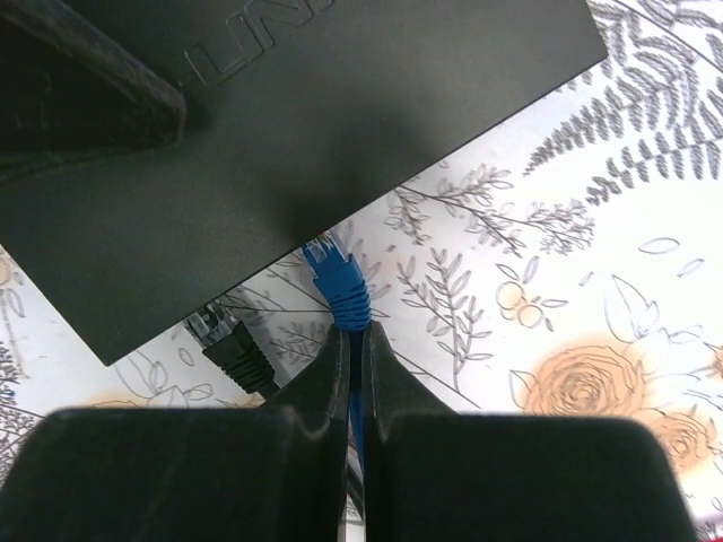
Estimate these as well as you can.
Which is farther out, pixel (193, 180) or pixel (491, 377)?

Pixel (491, 377).

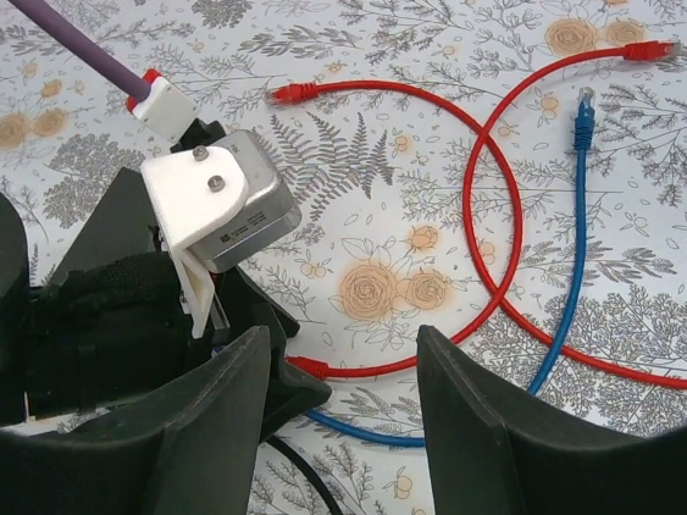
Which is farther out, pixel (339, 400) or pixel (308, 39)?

Pixel (308, 39).

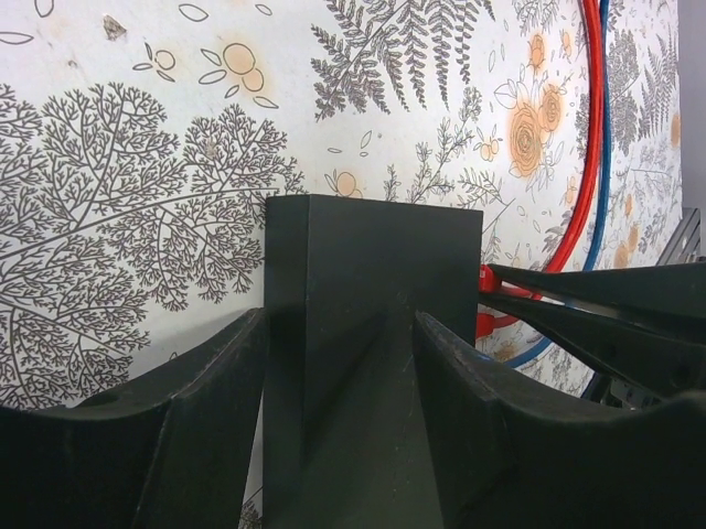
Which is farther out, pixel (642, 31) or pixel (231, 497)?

Pixel (642, 31).

